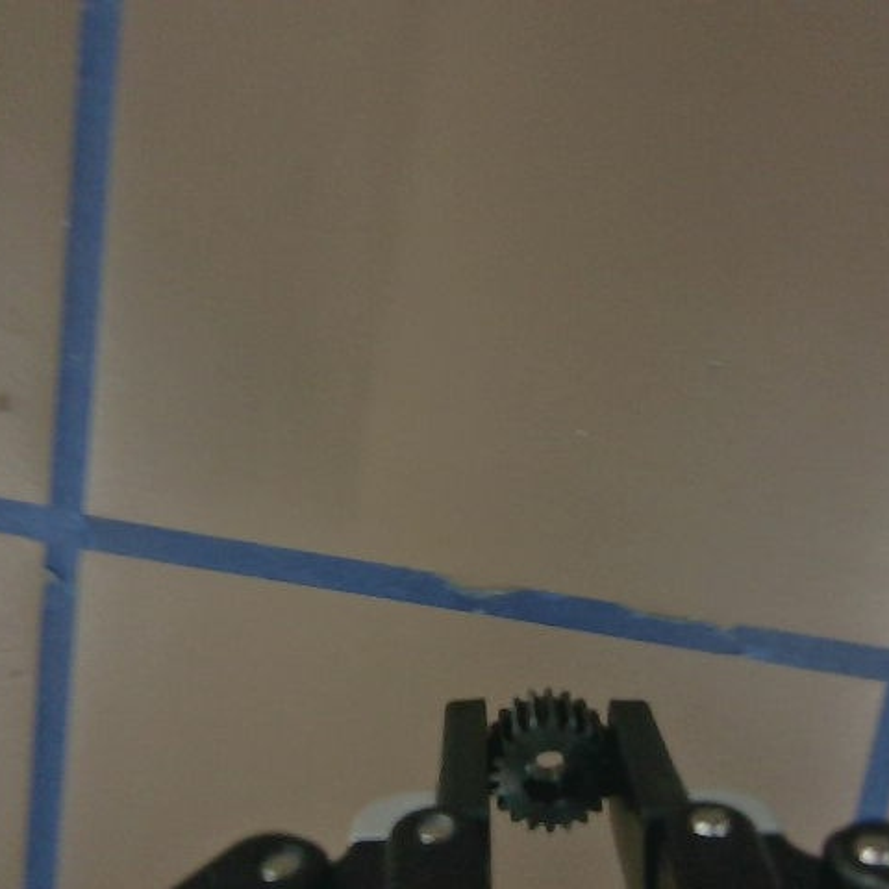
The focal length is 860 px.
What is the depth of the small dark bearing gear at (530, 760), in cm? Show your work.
Real span ≈ 1.7 cm
Edges: (491, 760), (601, 760)
Span in pixels = 601 - 491 = 110 px
Depth = focal length × real span / span in pixels = 860 × 1.7 / 110 = 13.3 cm
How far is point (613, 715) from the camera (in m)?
0.150
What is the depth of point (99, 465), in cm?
23.5
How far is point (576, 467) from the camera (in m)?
0.235
